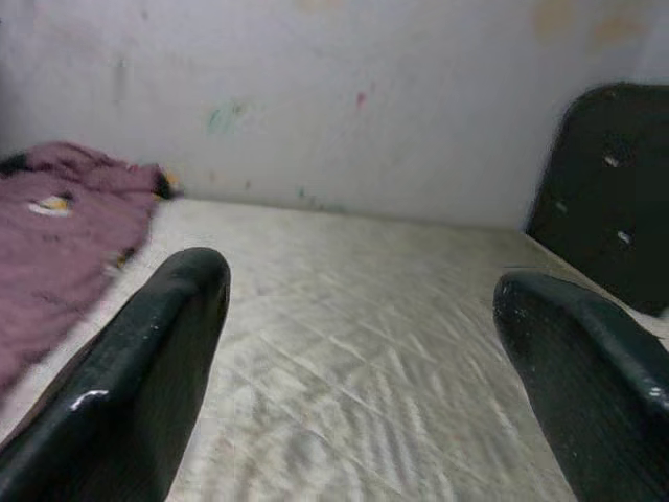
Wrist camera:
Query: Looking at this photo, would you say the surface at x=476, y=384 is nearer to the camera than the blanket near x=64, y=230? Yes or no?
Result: yes
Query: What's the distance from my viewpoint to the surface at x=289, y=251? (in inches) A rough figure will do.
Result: 44 inches
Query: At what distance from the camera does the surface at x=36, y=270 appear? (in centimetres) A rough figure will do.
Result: 81 centimetres
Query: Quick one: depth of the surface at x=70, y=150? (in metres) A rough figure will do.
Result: 1.26 metres
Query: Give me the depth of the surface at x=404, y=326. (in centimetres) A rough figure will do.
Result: 88 centimetres
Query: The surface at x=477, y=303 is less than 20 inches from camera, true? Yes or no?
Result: no
